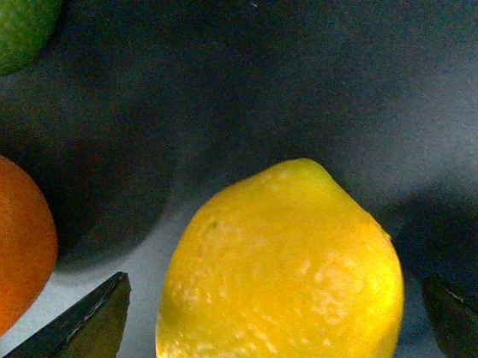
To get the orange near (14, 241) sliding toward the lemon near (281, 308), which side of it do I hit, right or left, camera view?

Left.

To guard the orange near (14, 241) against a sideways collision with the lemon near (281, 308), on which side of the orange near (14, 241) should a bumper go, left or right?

Right.

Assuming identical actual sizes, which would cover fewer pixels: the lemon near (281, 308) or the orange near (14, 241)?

The orange.

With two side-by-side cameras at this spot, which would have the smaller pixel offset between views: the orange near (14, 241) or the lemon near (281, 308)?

The orange.

